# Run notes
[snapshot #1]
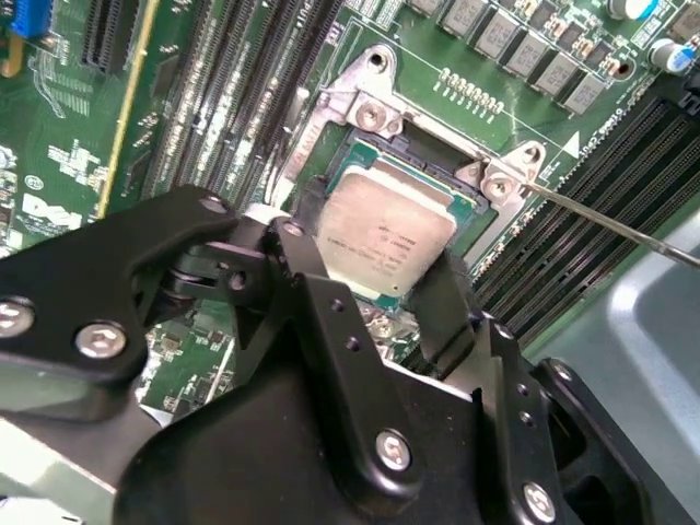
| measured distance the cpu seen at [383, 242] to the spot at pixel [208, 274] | 62 millimetres. |
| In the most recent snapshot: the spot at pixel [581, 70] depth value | 118 millimetres. |
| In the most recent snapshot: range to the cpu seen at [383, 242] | 146 millimetres. |
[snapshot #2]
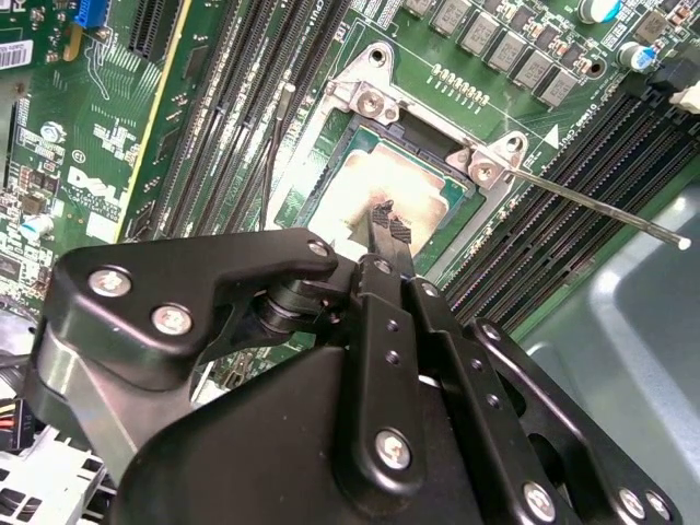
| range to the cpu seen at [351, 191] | 158 millimetres. |
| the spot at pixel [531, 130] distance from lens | 149 millimetres. |
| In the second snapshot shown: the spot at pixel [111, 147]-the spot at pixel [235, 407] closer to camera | The spot at pixel [235, 407]. |
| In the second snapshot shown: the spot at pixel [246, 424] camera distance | 63 millimetres. |
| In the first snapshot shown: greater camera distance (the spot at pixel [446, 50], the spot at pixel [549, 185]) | The spot at pixel [549, 185]. |
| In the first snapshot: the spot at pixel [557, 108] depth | 128 millimetres. |
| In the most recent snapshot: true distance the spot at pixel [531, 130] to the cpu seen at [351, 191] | 66 millimetres. |
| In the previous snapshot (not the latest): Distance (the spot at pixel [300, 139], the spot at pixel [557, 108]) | 78 millimetres. |
